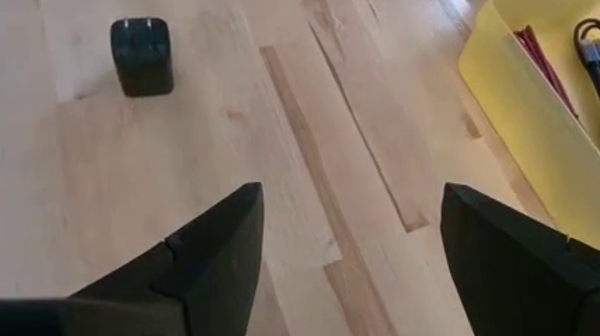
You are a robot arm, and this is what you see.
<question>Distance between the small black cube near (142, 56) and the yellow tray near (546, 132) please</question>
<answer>Somewhere around 9.8 inches.</answer>
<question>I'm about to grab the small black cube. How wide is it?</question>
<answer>Probably around 1.2 inches.</answer>
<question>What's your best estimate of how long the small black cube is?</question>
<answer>It comes to about 1.8 inches.</answer>
